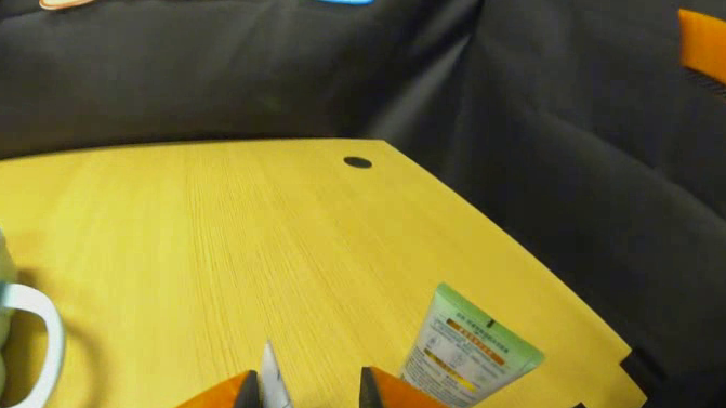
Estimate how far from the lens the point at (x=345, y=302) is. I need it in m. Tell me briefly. Roughly 0.307 m.
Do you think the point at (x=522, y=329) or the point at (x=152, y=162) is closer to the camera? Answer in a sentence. That's the point at (x=522, y=329).
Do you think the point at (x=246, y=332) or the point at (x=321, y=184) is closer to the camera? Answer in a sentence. The point at (x=246, y=332) is closer.
